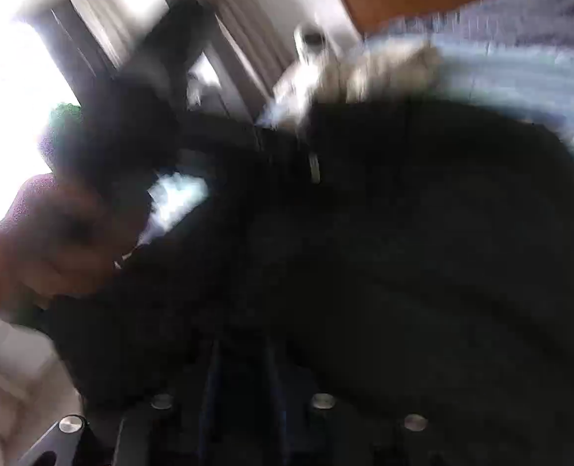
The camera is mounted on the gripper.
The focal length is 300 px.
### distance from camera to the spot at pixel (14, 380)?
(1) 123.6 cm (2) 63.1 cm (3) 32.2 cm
1

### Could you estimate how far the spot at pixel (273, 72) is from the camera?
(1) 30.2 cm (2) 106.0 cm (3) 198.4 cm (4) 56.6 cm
3

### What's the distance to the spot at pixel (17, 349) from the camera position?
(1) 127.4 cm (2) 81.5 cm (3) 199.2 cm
1

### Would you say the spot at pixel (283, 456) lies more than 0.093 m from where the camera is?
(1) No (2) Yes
1

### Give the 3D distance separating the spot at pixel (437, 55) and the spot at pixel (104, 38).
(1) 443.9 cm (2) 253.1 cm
2

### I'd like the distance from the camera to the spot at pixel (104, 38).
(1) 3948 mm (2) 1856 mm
2

